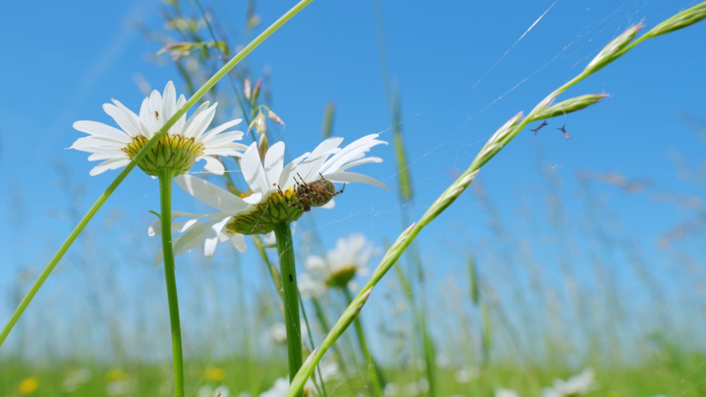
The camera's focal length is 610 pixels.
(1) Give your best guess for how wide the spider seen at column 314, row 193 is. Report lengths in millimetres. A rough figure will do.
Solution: Around 7 millimeters
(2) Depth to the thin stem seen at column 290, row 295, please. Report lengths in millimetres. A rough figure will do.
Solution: Around 112 millimeters
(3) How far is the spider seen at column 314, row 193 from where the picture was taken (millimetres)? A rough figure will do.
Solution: Around 123 millimeters
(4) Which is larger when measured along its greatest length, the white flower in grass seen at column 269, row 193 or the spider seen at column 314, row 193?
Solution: The white flower in grass
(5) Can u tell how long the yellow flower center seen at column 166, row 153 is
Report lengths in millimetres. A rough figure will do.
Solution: Around 16 millimeters
